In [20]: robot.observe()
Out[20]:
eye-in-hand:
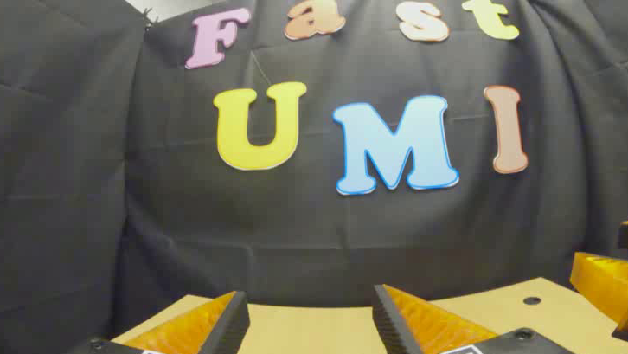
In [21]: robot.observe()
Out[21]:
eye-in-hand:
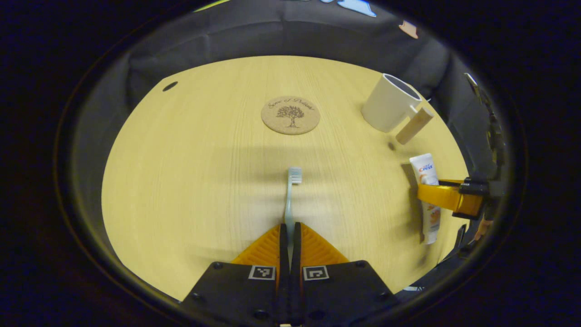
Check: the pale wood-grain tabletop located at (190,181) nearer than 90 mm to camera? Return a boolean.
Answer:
false
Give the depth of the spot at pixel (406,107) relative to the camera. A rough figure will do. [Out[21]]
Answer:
~160 mm
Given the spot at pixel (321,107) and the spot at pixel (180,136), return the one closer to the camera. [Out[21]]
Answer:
the spot at pixel (180,136)
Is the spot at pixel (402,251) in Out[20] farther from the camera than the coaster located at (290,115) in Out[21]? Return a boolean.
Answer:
true
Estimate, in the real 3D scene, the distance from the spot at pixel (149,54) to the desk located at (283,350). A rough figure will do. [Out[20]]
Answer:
~1379 mm
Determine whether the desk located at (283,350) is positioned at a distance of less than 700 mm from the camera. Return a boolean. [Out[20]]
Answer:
true
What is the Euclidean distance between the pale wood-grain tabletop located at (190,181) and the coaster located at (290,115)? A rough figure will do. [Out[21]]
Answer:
~194 mm
